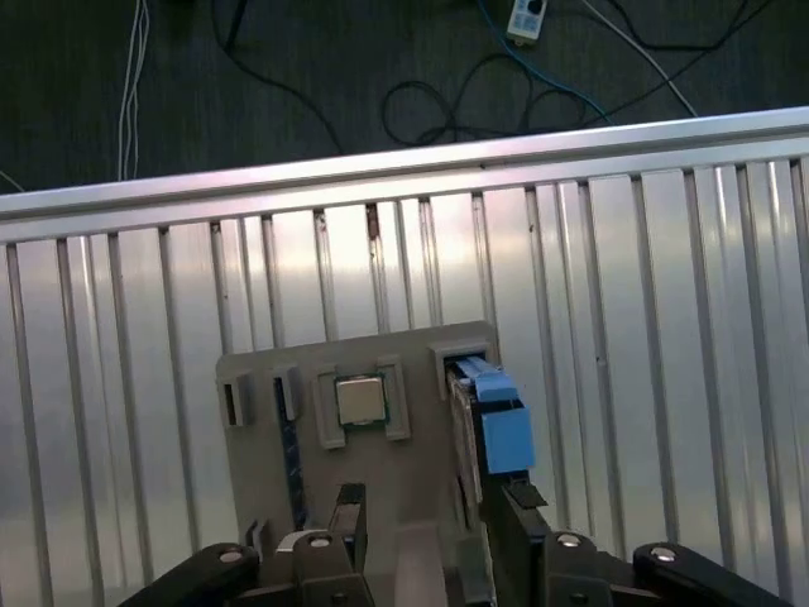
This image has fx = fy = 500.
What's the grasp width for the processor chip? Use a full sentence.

A gripper closing on the processor chip needs an opening of about 3.3cm.

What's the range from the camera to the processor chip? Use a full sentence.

The processor chip sits 35.5cm from the camera.

